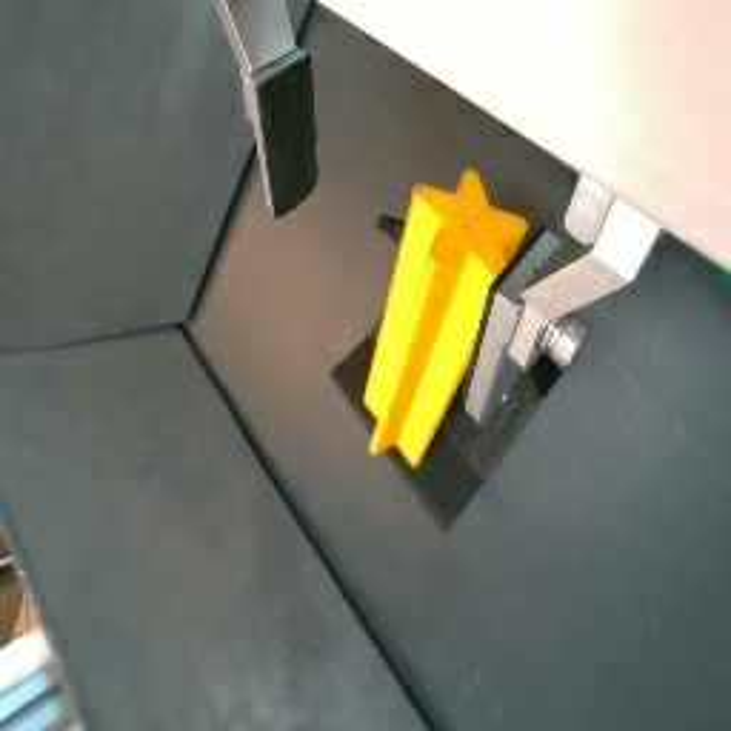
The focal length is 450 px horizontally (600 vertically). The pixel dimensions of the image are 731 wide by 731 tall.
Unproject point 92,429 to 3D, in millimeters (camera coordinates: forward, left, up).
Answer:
(434, 259, -47)

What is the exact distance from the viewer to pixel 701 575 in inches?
10.18

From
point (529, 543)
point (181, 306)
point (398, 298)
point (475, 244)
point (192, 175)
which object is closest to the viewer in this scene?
point (475, 244)

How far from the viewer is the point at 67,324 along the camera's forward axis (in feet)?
1.52

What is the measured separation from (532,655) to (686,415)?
159 millimetres

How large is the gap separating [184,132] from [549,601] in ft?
1.33

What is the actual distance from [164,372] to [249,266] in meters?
0.13

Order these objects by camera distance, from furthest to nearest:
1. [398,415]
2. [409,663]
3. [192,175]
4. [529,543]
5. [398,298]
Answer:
[192,175] > [409,663] > [529,543] > [398,415] > [398,298]

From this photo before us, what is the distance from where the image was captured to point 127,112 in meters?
0.38

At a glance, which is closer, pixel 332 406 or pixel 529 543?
pixel 529 543

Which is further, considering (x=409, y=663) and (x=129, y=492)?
(x=129, y=492)

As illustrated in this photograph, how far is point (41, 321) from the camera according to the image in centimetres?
45.8

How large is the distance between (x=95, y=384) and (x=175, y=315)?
3.72 inches

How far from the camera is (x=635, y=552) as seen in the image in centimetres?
27.5

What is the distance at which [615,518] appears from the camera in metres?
0.28

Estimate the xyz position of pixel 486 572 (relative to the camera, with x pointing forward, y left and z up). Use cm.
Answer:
(32.6, -9.5, -11.4)

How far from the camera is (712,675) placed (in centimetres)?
26.0

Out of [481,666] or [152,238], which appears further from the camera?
[152,238]

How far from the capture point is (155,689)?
14.13 inches

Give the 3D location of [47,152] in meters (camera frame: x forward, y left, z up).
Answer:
(0.387, 0.273, 0.140)

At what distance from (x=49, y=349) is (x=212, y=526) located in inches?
9.30

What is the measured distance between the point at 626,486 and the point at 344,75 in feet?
0.98

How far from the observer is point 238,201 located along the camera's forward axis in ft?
1.38
